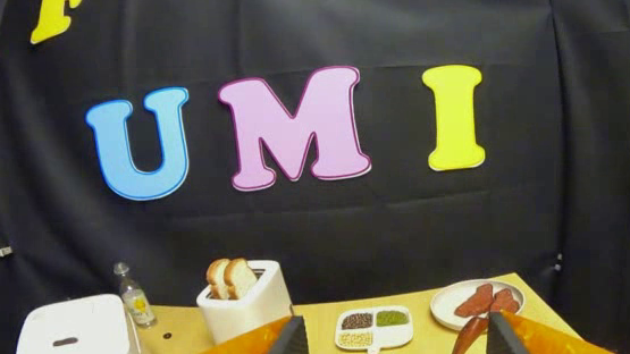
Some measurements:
Input: What depth would a depth sensor at the camera report for point (141, 138) in m?
Output: approx. 0.904 m
Input: Calculate the distance from point (362, 72) to point (171, 134). Measure in m.
Output: approx. 0.533 m
Input: What's the spatial distance between point (560, 191) and point (145, 187) in m?
Output: approx. 1.207 m
Input: How far is point (141, 138) to point (475, 259) in m?
Output: approx. 1.003 m
